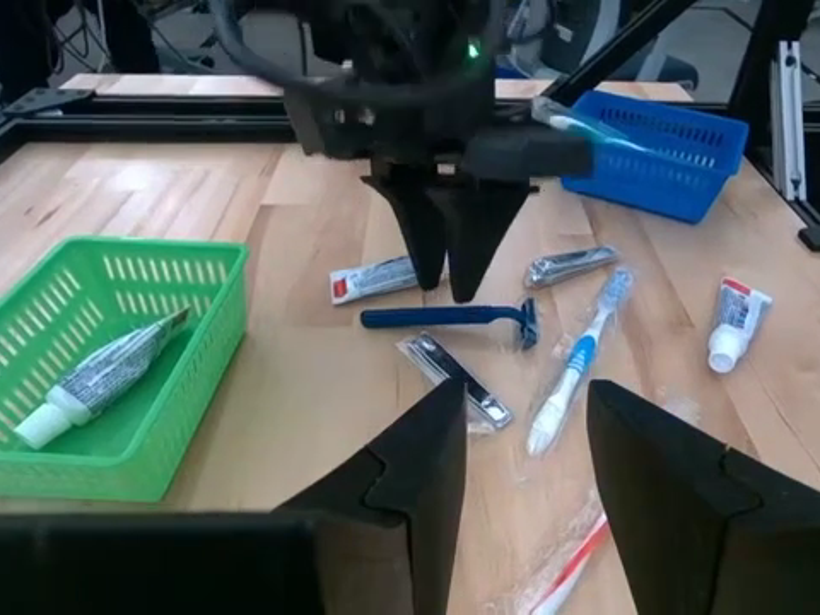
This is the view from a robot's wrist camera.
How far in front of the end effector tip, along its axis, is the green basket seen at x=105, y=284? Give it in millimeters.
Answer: approximately 225 mm
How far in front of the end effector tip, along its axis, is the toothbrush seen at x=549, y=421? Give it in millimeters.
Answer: approximately 172 mm
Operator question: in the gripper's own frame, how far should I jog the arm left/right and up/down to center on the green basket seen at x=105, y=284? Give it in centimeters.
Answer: 24.1 cm to the left, 4.3 cm down
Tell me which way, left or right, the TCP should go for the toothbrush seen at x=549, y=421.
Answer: right
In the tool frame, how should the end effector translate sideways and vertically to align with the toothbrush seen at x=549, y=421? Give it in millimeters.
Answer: 28 mm to the right, 106 mm down
